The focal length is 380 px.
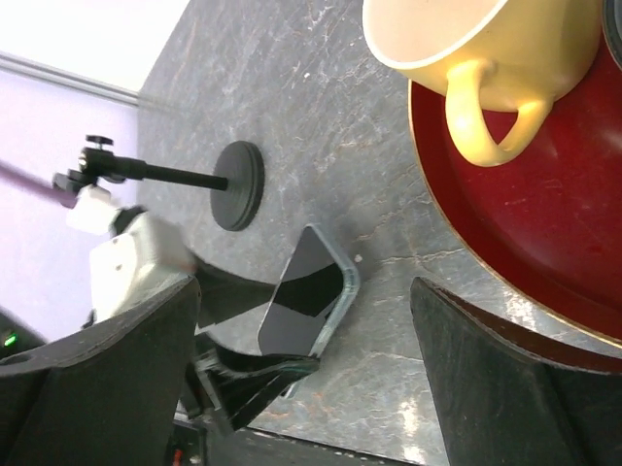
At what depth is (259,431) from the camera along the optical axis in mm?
402

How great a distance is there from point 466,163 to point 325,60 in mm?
198

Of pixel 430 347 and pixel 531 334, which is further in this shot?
pixel 430 347

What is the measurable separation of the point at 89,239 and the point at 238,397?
28.60 inches

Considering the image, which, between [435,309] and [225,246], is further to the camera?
[225,246]

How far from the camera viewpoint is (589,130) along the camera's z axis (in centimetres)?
19.1

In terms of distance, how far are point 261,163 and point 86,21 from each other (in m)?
0.601

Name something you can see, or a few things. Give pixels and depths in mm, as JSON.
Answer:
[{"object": "small black disc-base phone stand", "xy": [238, 183], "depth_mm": 444}]

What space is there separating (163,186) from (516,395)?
0.719m

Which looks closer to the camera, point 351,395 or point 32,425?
point 32,425

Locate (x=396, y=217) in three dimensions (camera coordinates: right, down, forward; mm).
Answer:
(65, -12, 287)

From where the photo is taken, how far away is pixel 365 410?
0.964 ft

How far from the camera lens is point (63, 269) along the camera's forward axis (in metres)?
0.781

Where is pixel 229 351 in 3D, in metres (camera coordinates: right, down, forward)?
(-0.049, 0.072, 0.232)

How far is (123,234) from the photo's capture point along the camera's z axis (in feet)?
0.621

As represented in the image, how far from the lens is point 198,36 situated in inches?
24.95

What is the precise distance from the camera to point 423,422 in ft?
0.837

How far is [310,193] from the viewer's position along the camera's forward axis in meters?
0.368
